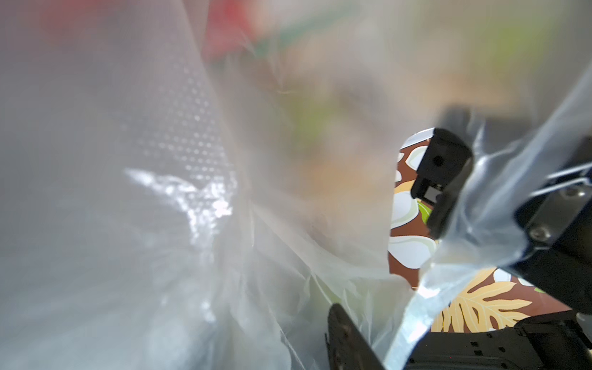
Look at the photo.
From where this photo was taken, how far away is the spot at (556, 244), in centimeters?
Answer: Roughly 11.5 cm from the viewpoint.
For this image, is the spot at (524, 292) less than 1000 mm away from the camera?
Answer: Yes
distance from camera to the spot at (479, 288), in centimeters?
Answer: Estimated at 62.1 cm.
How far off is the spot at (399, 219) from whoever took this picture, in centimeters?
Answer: It's 66.3 cm away.
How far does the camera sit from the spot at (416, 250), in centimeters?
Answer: Approximately 64.9 cm.
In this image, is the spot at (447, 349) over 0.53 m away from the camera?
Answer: No
